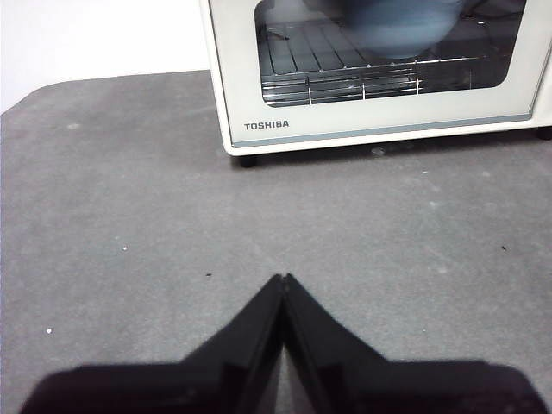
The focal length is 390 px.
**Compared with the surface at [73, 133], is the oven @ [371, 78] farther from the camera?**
no

